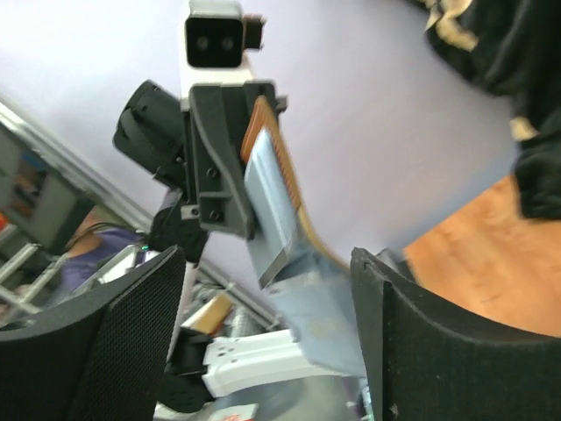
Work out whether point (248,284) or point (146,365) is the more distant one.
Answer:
point (248,284)
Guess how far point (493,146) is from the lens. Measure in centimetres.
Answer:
~68.6cm
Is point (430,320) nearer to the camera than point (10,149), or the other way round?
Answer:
point (430,320)
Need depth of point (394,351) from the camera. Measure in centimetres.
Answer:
~8.9cm
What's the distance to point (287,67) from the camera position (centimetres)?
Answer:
~63.2cm
